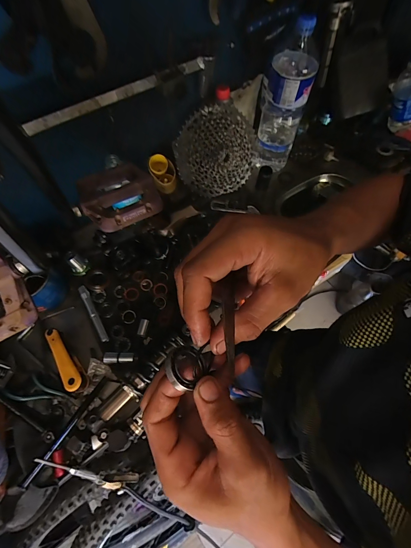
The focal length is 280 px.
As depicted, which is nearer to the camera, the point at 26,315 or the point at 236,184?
the point at 26,315

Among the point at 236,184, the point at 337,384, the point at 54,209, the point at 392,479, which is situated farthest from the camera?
the point at 236,184

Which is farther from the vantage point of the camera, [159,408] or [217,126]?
[217,126]

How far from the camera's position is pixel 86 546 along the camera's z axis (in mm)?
601

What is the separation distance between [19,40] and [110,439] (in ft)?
1.838

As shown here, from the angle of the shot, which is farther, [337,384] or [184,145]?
[184,145]

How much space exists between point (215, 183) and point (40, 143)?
1.196 feet

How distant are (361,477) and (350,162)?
2.357ft

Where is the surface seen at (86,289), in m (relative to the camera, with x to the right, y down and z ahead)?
(-0.248, 0.032, 0.578)

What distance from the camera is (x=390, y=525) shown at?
0.247m

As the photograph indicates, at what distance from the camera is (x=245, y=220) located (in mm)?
182

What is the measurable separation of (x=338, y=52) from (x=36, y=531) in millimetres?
1298

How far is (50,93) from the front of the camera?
1.338 feet

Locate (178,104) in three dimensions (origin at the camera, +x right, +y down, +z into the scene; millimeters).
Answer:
(-53, -338, 552)

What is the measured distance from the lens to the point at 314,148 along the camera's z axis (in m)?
0.761

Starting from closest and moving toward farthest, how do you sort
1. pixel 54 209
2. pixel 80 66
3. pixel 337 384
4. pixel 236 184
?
1. pixel 337 384
2. pixel 80 66
3. pixel 54 209
4. pixel 236 184

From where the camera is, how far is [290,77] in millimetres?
517

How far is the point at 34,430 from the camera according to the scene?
1.471 ft

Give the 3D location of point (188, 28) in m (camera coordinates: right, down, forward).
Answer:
(-0.030, -0.420, 0.473)

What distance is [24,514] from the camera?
1.328 feet

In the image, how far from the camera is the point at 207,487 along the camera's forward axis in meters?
0.178

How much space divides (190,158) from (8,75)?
13.65 inches

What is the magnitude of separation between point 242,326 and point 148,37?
1.758 ft
